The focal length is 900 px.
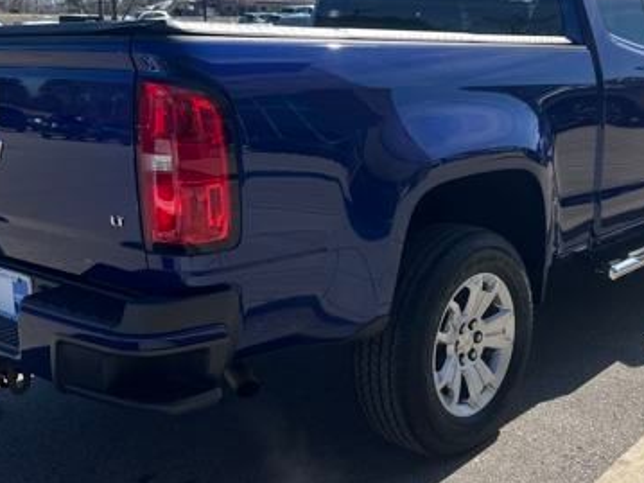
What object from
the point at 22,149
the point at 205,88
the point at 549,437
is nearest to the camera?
the point at 205,88

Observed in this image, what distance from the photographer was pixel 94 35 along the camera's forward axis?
2.58 m

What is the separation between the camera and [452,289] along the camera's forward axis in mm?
3156

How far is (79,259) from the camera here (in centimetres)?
277

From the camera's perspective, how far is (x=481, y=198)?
11.9 ft

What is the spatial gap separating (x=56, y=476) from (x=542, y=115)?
7.53 feet

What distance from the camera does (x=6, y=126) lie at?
291cm

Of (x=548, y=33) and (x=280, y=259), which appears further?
(x=548, y=33)

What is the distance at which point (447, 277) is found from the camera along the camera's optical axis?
312 cm

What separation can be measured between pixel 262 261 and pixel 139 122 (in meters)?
0.51

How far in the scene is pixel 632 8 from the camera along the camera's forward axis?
4.38 meters

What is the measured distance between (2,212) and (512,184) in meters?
1.88

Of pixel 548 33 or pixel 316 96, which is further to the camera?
pixel 548 33

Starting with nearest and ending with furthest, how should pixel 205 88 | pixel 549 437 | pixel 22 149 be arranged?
1. pixel 205 88
2. pixel 22 149
3. pixel 549 437

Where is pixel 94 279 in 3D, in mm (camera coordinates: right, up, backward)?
(-667, -109, -2745)

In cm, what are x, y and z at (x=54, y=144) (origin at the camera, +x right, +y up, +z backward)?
(-78, 29, -272)

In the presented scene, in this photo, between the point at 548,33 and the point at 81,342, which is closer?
the point at 81,342

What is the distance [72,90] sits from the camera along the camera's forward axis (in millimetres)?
2630

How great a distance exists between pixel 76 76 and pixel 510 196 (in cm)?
181

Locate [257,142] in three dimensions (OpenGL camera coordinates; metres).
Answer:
(-0.18, 0.27, -2.51)

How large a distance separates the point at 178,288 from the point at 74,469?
1.32 meters

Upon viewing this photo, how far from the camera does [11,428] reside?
3.87 m

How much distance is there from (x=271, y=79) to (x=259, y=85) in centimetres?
5
